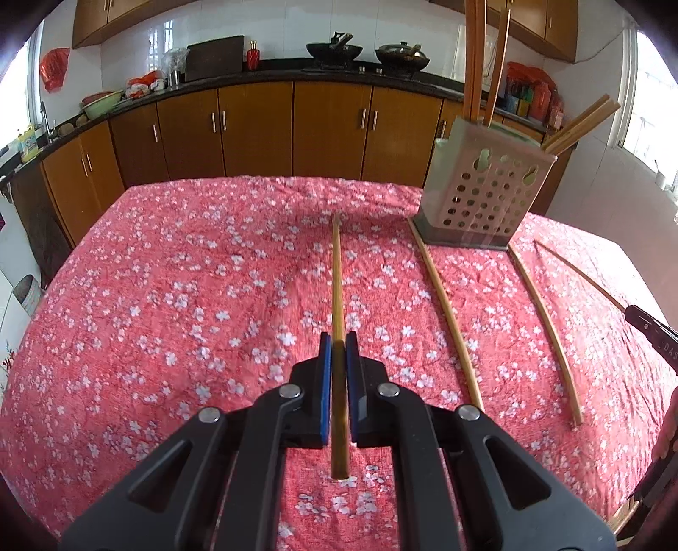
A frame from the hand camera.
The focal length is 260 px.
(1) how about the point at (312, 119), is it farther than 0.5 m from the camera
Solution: yes
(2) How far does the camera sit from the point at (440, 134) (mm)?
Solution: 1182 mm
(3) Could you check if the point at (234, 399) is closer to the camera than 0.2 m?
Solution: yes
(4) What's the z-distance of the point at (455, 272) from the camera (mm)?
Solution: 248 mm
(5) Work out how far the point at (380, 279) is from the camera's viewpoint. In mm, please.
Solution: 233 mm
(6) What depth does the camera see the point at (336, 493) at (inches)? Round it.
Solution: 4 in
